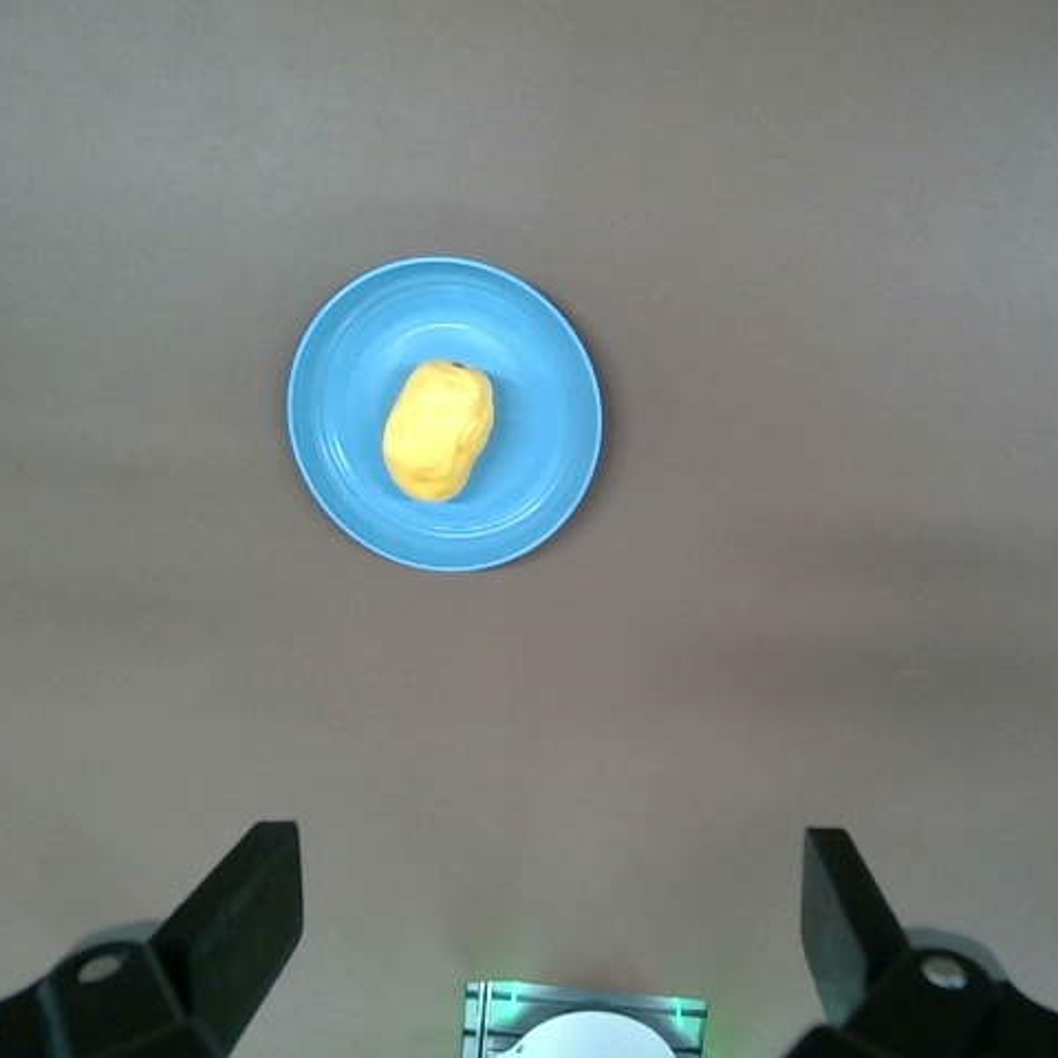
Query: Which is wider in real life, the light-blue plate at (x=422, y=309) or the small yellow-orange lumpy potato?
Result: light-blue plate
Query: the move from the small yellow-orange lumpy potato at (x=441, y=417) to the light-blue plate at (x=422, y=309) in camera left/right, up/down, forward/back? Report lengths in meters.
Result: 0.019 to the left / 0.073 up / 0.030 forward
